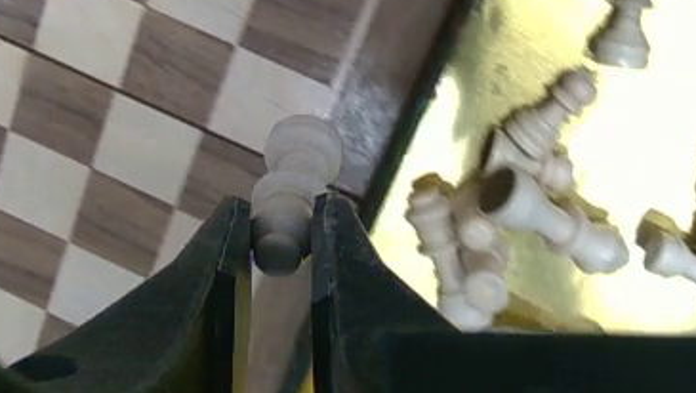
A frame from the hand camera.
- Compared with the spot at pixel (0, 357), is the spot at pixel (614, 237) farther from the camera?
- No.
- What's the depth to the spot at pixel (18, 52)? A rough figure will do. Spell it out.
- Two hundred fifty-seven millimetres.
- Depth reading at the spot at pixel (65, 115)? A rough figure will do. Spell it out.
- Two hundred sixty-two millimetres.
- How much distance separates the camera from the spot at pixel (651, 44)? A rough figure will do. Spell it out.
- Two hundred forty-five millimetres.
